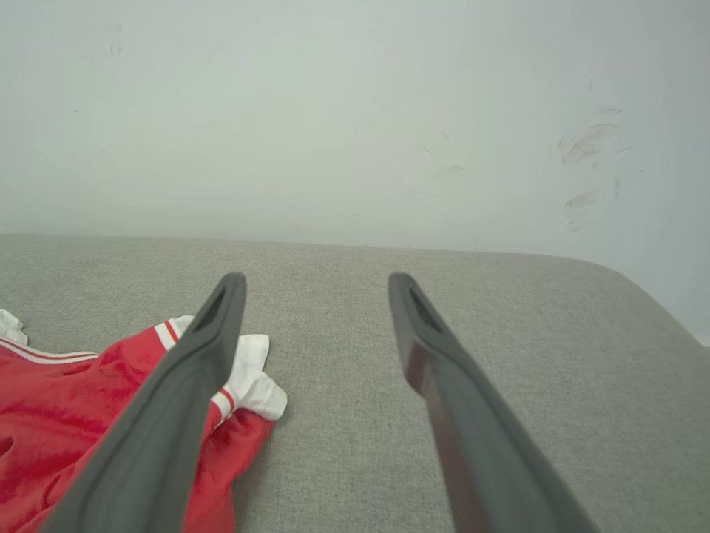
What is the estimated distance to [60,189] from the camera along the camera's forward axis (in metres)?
0.63

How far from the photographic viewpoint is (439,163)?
24.07 inches

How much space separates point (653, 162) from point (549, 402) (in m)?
0.52

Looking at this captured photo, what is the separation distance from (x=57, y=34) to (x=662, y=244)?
1.08 metres

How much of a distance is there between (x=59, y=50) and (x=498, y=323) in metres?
0.75

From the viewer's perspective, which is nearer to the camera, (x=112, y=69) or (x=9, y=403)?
(x=9, y=403)

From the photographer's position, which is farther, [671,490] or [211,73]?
[211,73]

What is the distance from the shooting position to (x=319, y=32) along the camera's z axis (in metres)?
0.51

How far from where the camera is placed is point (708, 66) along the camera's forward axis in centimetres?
54.0

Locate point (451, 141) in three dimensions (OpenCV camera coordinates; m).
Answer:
(0.152, -0.200, 0.593)

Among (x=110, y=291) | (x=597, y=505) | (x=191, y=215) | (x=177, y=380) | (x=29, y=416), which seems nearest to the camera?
(x=177, y=380)

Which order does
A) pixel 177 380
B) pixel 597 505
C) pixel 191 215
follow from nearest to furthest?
pixel 177 380 → pixel 597 505 → pixel 191 215

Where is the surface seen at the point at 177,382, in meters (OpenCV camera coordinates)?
(-0.036, 0.023, 0.069)

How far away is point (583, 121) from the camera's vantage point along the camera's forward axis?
57.8 centimetres

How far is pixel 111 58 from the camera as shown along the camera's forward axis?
52.1cm

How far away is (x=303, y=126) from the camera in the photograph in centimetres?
57.9

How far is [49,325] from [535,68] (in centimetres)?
69.6

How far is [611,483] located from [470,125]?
49.2 cm

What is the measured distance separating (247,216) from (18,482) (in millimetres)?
530

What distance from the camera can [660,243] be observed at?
2.249 ft

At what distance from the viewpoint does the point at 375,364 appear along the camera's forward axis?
313 mm

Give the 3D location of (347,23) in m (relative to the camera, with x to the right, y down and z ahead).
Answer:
(-0.010, -0.347, 0.508)

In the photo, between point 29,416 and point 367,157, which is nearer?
point 29,416
